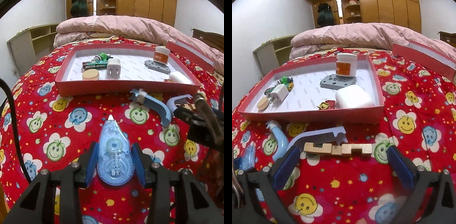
**Distance from the flower-print bedspread at (x=67, y=131) to the blue correction-tape dispenser at (x=115, y=155)? Roughly is fine.**
7 centimeters.

**Distance from the white plug adapter at (x=113, y=69) to the red tray at (x=127, y=86)? Roughly is fine.**
5 centimeters.

**Distance from the green battery at (x=95, y=65) to the round wooden disc at (x=90, y=75)? Roughly is fine.**
4 centimeters.

